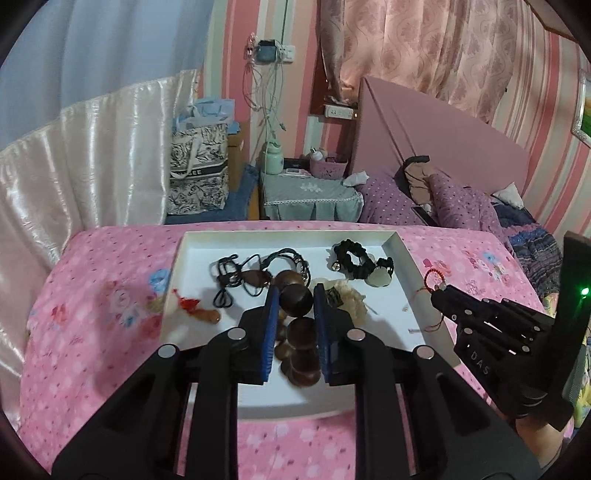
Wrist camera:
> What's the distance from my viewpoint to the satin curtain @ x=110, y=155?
37.5 centimeters
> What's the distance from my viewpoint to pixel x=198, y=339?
22.5 centimeters
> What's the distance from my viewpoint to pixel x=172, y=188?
75.0 centimeters
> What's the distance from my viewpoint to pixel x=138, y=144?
46.0 centimeters
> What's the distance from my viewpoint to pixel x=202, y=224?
36.3 centimeters
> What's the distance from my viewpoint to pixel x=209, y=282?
28.3 centimeters
